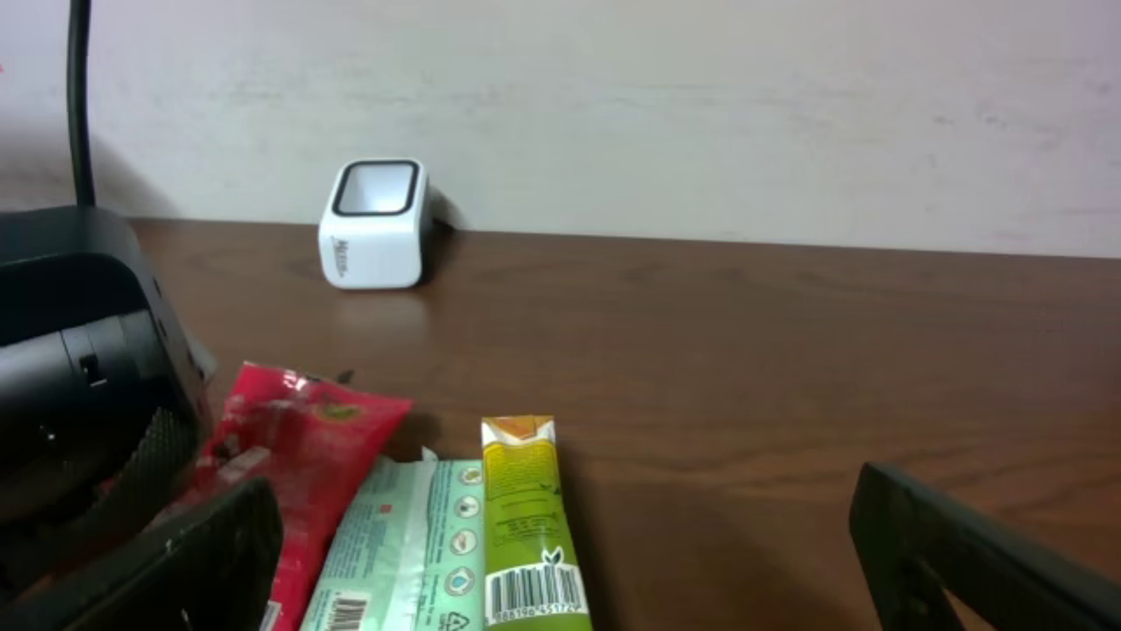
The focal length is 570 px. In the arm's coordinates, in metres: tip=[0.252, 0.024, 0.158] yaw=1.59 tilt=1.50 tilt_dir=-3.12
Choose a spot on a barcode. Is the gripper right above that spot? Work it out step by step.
Barcode: pixel (531, 589)
Going straight down, the gripper lands: below the picture
Gap right in the picture ~ -0.011 m
Gap up in the picture ~ 0.062 m
Picture right, in the arm's axes = (cos(yaw), sin(yaw)) = (cos(1.59), sin(1.59)) = (-0.019, 1.000)
Picture up, in the arm's axes = (-sin(yaw), cos(yaw)) = (-1.000, -0.019)
Move = gap right * picture right + gap up * picture up = -0.011 * (-0.019, 1.000) + 0.062 * (-1.000, -0.019) = (-0.062, -0.012) m
Goal = tip + move = (0.252, 0.024) + (-0.062, -0.012) = (0.190, 0.012) m
Length of the move = sqrt((-0.062)**2 + (-0.012)**2) = 0.063 m
Lined up (within 0.02 m)? 0.063 >= 0.02, so no
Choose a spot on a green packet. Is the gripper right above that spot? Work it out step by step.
Green packet: pixel (372, 579)
Going straight down, the gripper lands: below the picture
Gap right in the picture ~ -0.082 m
Gap up in the picture ~ 0.093 m
Picture right, in the arm's axes = (cos(yaw), sin(yaw)) = (cos(1.59), sin(1.59)) = (-0.019, 1.000)
Picture up, in the arm's axes = (-sin(yaw), cos(yaw)) = (-1.000, -0.019)
Move = gap right * picture right + gap up * picture up = -0.082 * (-0.019, 1.000) + 0.093 * (-1.000, -0.019) = (-0.091, -0.084) m
Goal = tip + move = (0.252, 0.024) + (-0.091, -0.084) = (0.161, -0.060) m
Length of the move = sqrt((-0.091)**2 + (-0.084)**2) = 0.124 m
Lined up (within 0.02 m)? 0.124 >= 0.02, so no
